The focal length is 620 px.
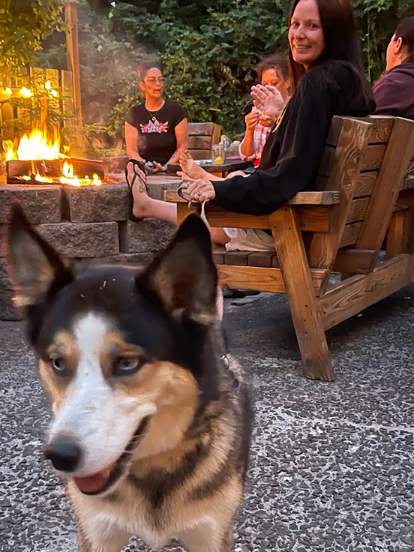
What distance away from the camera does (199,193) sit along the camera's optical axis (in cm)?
297

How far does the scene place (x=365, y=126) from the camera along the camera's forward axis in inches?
113

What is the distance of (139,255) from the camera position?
436 cm

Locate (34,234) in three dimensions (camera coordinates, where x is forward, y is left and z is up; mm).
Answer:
(1217, 337, 81)

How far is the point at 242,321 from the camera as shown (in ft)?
13.3

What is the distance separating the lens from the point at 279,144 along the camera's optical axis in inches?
124

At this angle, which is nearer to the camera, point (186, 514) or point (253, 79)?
point (186, 514)

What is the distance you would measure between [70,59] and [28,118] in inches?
97.2

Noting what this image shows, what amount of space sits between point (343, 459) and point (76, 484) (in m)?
1.42

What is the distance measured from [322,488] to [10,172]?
3.35 metres

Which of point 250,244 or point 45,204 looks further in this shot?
point 45,204

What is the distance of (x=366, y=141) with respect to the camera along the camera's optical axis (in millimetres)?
2955

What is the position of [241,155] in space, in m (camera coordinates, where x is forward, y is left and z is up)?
(5.43, -0.31, 1.05)

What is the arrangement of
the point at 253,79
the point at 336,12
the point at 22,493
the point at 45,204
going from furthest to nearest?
the point at 253,79 → the point at 45,204 → the point at 336,12 → the point at 22,493

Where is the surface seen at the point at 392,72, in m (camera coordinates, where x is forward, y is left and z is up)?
(4.25, -1.27, 1.39)

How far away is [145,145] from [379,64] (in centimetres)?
533

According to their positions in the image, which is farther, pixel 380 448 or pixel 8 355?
pixel 8 355

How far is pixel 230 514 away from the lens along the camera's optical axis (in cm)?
137

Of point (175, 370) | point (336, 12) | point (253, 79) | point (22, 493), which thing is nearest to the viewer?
point (175, 370)

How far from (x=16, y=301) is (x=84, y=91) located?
36.0ft

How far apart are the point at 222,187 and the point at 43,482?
1529 millimetres

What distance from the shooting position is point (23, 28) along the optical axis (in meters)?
8.01

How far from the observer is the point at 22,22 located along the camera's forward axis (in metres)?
7.97
